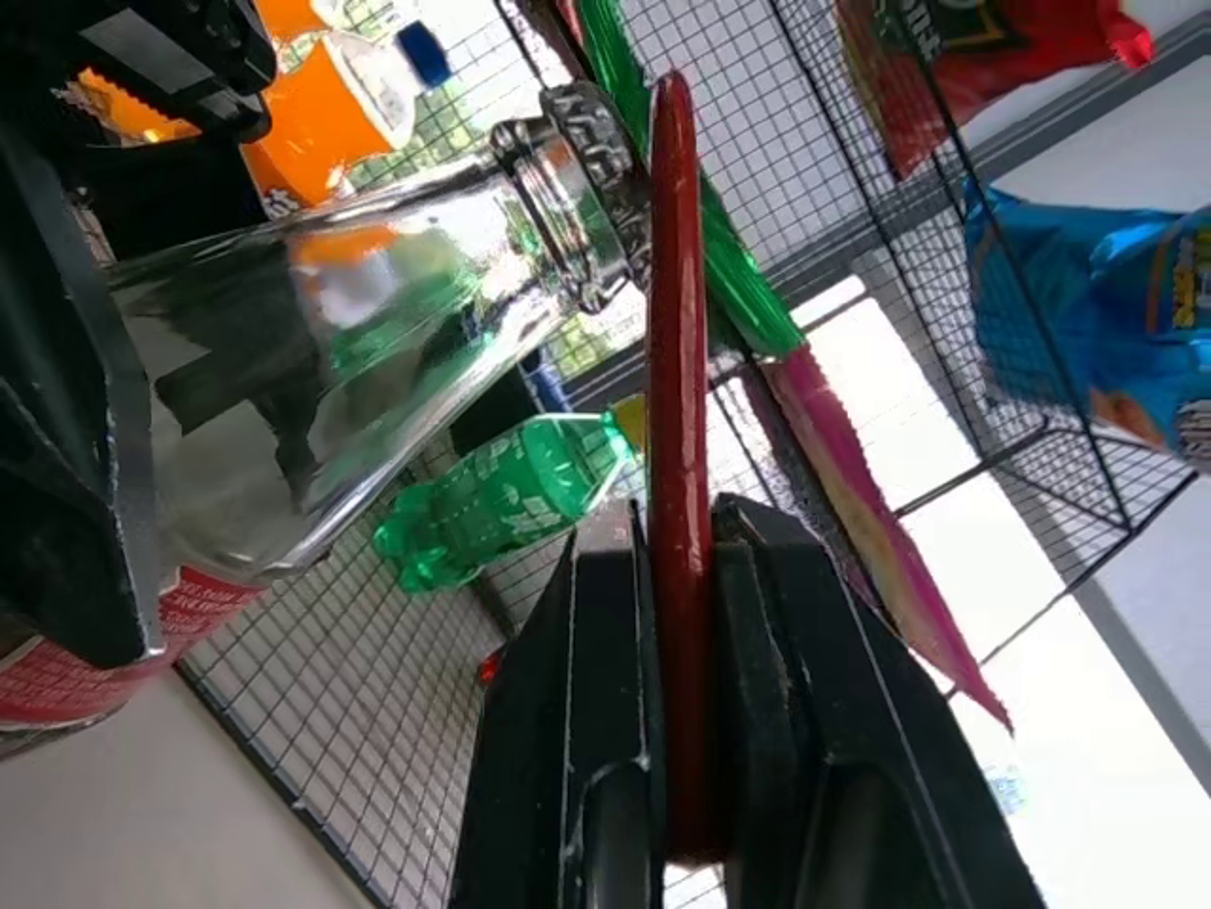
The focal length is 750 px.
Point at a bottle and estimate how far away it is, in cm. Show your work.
Pixel: (526, 483)
Endpoints: (393, 561), (624, 430)
Size in the image = √((624 - 393)² + (561 - 430)²) = 266 px
Physical size ≈ 14.2 cm
Distance = focal length × physical size / size in the image = 750 × 14.2 / 266 = 40.0 cm
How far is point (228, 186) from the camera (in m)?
0.144
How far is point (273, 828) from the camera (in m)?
0.221
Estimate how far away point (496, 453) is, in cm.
39.5
